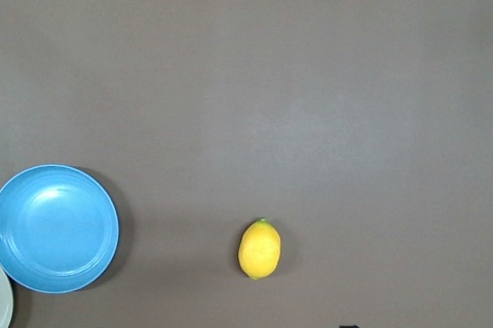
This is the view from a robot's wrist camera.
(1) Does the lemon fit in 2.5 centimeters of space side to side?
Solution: nope
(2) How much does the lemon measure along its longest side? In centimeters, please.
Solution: about 8.4 centimeters
